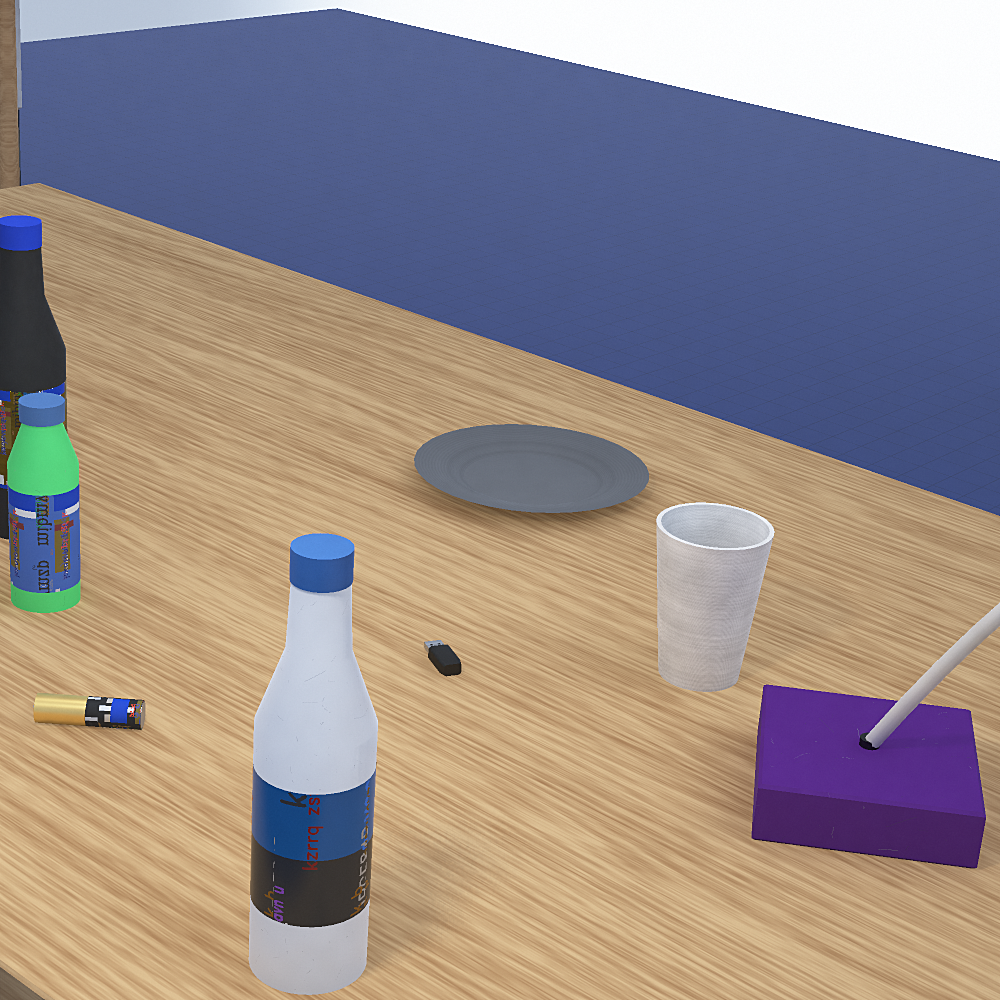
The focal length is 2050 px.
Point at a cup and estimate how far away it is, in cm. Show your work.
Position in the image: (707, 591)
Edge pixels: (715, 503), (715, 690)
Size in pixels = 690 − 503 = 187 px
Real size ≈ 12.4 cm
Distance from the camera = focal length × real size ÷ size in pixels = 2050 × 12.4 ÷ 187 = 135.9 cm
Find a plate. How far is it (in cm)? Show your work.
Position in the image: (531, 468)
Edge pixels: (414, 460), (648, 476)
Size in pixels = √((648 − 414)² + (476 − 460)²) = 235 px
Real size ≈ 18.9 cm
Distance from the camera = focal length × real size ÷ size in pixels = 2050 × 18.9 ÷ 235 = 164.9 cm
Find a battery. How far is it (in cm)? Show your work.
Position in the image: (89, 711)
Edge pixels: (33, 707), (144, 715)
Size in pixels = √((144 − 33)² + (715 − 707)²) = 111 px
Real size ≈ 6.7 cm
Distance from the camera = focal length × real size ÷ size in pixels = 2050 × 6.7 ÷ 111 = 123.7 cm
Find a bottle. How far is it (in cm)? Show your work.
Position in the image: (43, 509)
Edge pixels: (41, 393), (46, 612)
Size in pixels = √((46 − 41)² + (612 − 393)²) = 219 px
Real size ≈ 15.0 cm
Distance from the camera = focal length × real size ÷ size in pixels = 2050 × 15.0 ÷ 219 = 140.4 cm
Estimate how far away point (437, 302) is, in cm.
421.8
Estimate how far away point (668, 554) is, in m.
1.315
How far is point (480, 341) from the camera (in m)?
1.987
